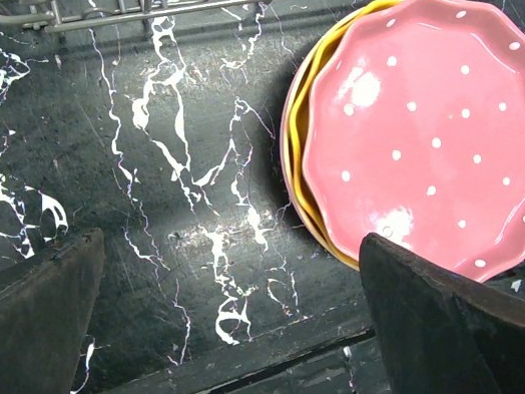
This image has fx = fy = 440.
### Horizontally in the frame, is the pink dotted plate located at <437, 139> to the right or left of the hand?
right

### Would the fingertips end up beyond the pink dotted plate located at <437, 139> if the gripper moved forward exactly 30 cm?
yes

